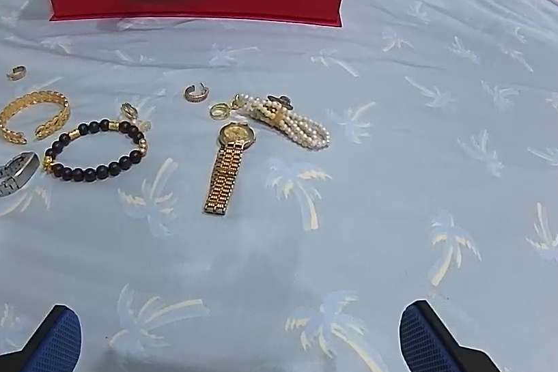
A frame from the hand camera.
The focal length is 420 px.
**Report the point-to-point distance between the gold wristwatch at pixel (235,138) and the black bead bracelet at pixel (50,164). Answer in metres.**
0.124

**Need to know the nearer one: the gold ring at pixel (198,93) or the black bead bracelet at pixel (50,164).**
black bead bracelet

